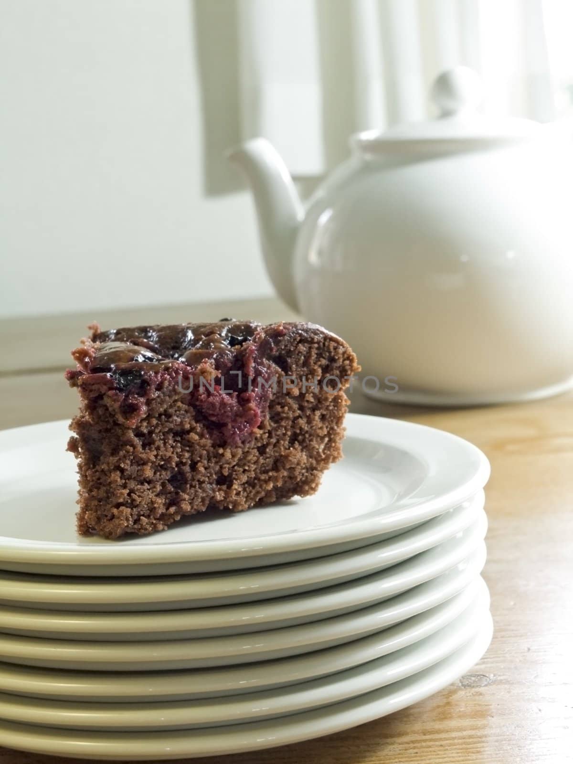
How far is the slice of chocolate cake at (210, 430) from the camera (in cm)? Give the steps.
Edges: (69, 428), (344, 428)
Real size ≈ 9.0 cm
Size in the image = 344 - 69 = 275 px
Focal length ≈ 1330 px
Distance = focal length × real size / size in the image = 1330 × 9.0 / 275 = 43.5 cm
